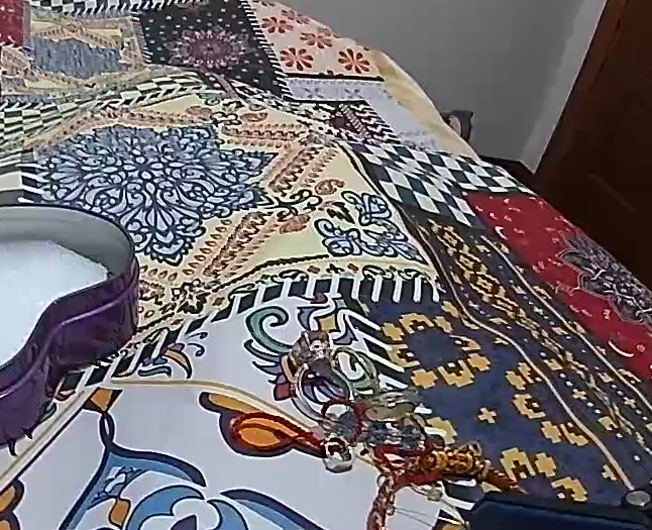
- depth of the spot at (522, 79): 210.0 cm
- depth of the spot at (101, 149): 31.9 cm
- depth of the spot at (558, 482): 18.3 cm
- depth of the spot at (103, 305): 20.9 cm
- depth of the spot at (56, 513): 15.8 cm
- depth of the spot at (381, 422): 18.9 cm
